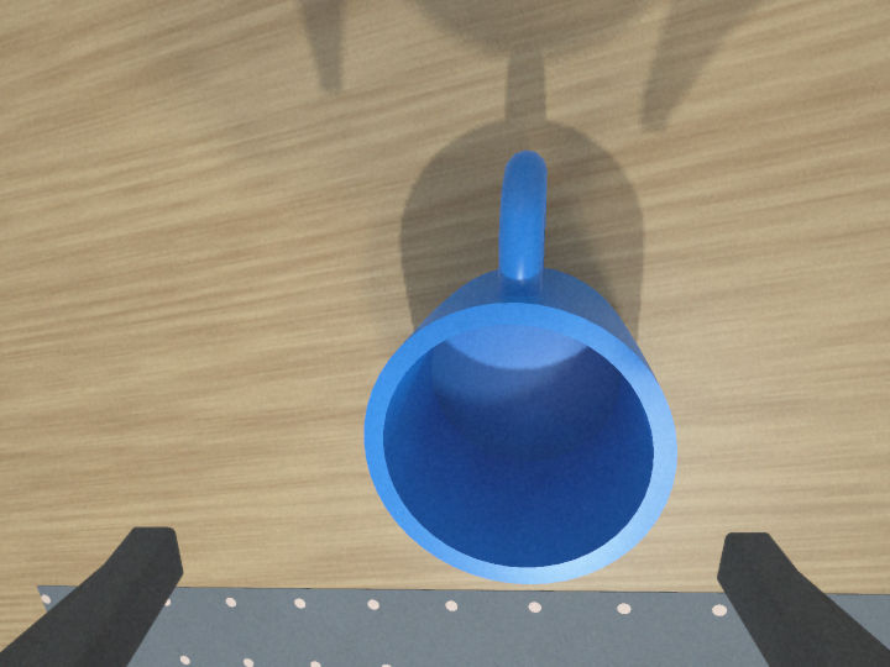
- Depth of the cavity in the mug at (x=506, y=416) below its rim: 51 millimetres
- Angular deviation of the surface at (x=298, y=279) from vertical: 90°
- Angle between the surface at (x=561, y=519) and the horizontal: 89°
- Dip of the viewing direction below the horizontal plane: 71°
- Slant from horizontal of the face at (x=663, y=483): 0°
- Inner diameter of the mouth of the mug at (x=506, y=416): 62 millimetres
